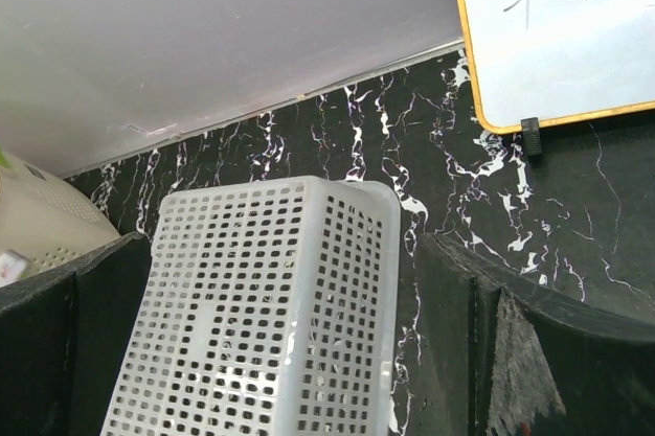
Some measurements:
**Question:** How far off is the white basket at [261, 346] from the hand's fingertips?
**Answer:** 214 mm.

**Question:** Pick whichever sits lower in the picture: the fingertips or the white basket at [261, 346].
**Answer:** The white basket at [261, 346].

